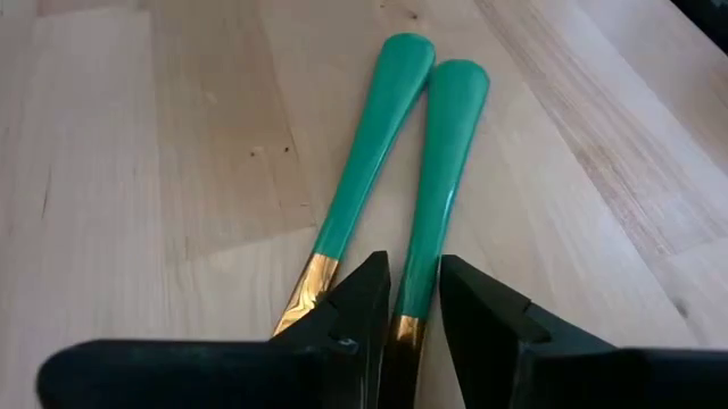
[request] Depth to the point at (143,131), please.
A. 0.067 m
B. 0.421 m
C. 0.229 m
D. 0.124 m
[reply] D.
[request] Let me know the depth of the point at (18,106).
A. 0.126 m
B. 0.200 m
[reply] A.
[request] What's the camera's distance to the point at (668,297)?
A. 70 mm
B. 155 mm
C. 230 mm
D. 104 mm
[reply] D.
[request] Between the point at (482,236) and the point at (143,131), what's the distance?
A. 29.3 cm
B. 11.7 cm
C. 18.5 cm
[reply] B.
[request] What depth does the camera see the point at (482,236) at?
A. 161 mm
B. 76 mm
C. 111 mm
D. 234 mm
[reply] C.
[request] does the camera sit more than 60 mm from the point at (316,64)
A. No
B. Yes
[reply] B.
